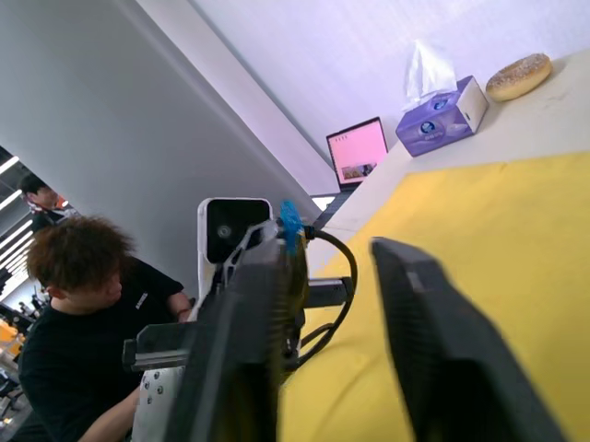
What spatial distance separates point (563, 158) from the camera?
36.4cm

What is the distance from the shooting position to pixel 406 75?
0.65m

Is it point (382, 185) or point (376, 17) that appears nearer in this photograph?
point (382, 185)

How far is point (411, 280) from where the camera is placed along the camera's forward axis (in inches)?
2.91

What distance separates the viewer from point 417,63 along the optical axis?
63.4cm

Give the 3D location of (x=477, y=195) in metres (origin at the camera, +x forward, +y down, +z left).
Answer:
(0.418, -0.023, -0.209)

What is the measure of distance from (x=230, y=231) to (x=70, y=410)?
91.4cm

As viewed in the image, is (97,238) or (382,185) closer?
(382,185)

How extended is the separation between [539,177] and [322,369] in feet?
0.98

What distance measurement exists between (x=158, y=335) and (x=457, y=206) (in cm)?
37.7

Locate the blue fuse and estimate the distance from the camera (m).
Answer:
(290, 224), 0.117 m

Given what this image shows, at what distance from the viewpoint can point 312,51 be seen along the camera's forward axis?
1197 millimetres

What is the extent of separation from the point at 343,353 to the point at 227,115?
1.12 metres

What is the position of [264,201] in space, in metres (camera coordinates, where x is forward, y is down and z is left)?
(0.217, -0.009, 0.019)

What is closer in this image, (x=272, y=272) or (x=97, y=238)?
(x=272, y=272)

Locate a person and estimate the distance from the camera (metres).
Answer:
(84, 314), 0.900 metres

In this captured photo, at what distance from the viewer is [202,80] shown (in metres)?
1.28

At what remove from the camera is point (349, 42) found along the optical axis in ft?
3.45

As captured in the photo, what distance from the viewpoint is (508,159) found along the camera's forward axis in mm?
459
